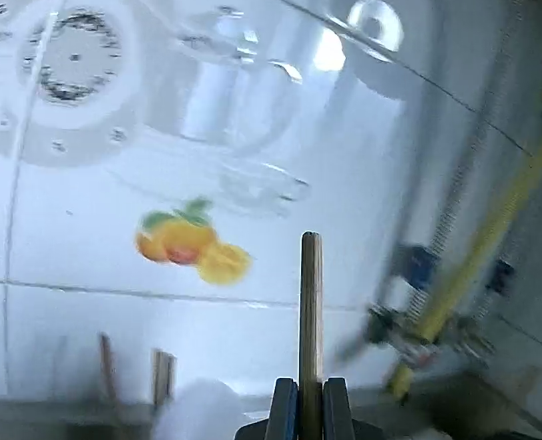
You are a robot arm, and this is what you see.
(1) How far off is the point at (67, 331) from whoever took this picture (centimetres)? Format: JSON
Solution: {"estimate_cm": 31.3}
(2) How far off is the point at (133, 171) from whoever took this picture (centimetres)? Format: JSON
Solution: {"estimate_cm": 30.5}
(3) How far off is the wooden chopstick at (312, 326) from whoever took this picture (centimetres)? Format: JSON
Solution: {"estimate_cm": 13.0}
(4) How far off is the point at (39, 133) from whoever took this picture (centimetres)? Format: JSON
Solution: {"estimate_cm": 26.3}
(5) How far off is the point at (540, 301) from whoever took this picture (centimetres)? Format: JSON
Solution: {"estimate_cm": 54.4}
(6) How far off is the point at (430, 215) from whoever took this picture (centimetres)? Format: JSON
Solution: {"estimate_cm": 46.8}
